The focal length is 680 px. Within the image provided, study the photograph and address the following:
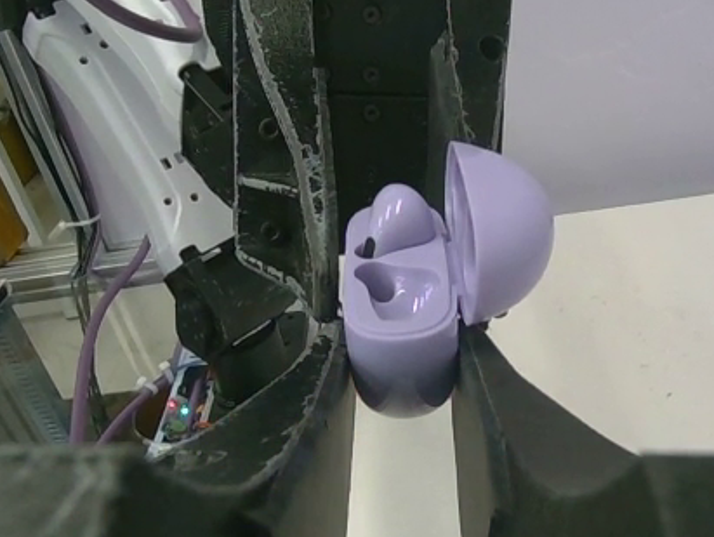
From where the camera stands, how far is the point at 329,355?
0.389 ft

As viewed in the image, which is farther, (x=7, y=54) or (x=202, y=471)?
(x=7, y=54)

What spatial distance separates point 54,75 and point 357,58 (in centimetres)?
34.9

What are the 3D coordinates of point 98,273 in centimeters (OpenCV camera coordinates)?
(-30.5, 0.6, 82.8)

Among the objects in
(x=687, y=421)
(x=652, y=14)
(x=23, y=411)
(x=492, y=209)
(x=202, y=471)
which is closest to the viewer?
(x=202, y=471)

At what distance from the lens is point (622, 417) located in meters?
0.478

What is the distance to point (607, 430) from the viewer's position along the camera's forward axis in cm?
47.2

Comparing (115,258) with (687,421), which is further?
(115,258)

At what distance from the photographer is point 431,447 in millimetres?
490

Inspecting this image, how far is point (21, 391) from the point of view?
0.974 meters

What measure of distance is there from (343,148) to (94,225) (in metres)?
0.699

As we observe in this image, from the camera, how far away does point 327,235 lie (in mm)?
149

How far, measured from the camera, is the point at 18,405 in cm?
98.7

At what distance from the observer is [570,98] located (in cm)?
75.2

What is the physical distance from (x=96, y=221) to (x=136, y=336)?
5.75 inches

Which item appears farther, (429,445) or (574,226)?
(574,226)

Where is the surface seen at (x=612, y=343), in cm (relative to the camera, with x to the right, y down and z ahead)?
(21.2, 6.2, 54.6)

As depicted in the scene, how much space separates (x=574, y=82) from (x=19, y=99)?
23.67 inches

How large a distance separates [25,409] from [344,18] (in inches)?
37.52

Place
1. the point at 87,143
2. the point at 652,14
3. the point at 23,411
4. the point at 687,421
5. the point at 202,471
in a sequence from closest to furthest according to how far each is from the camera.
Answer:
the point at 202,471
the point at 687,421
the point at 652,14
the point at 87,143
the point at 23,411

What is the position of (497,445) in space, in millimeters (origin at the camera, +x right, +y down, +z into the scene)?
(17, 21, 80)

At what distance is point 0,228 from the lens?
0.865 metres

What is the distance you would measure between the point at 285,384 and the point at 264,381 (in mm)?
443
